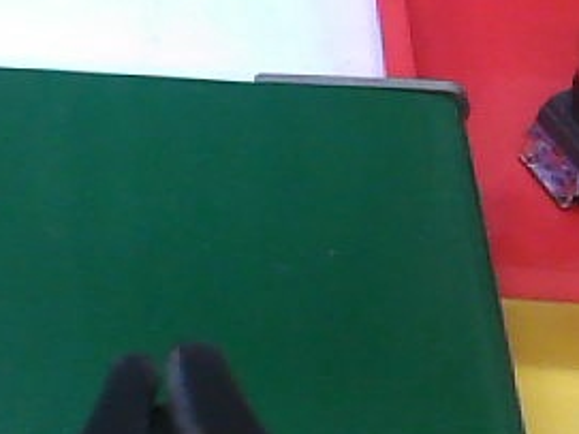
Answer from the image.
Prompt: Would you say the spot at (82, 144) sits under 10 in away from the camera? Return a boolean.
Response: false

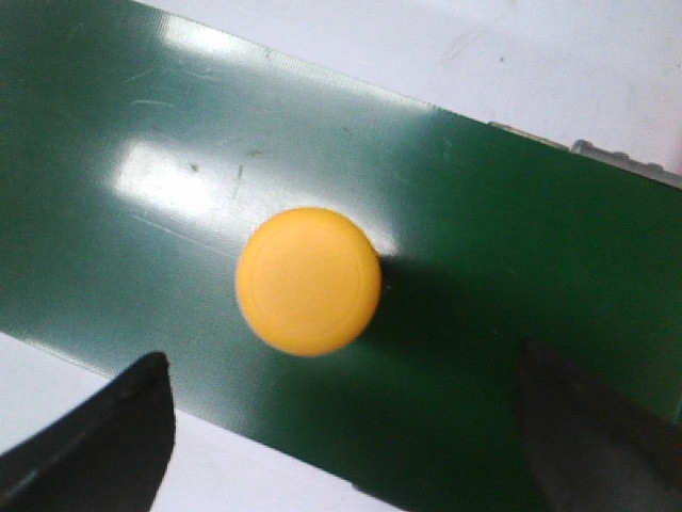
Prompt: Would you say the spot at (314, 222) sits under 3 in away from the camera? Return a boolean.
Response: false

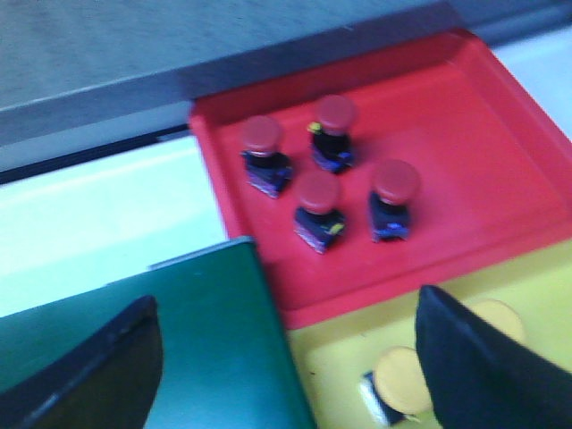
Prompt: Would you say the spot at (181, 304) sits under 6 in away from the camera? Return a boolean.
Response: false

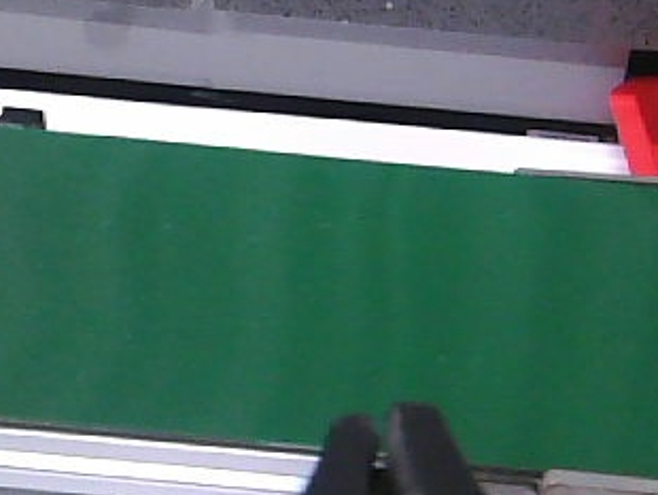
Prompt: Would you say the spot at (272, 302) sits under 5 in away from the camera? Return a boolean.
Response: false

